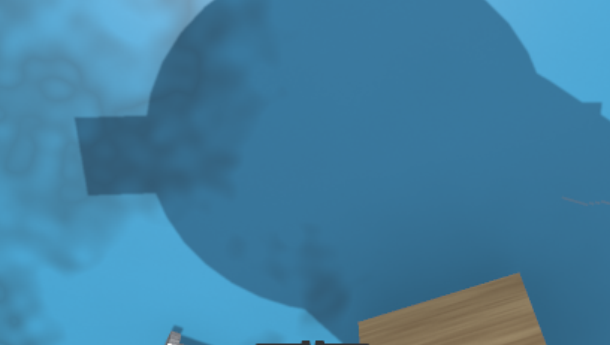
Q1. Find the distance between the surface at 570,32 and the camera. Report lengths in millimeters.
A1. 166 millimeters

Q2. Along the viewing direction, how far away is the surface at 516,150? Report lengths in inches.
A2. 7.1 inches

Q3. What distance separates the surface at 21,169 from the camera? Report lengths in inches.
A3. 7.3 inches

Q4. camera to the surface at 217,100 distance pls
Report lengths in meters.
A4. 0.176 meters

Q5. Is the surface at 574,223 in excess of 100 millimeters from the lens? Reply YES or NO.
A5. YES

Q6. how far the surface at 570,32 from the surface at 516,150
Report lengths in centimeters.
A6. 3.0 centimeters

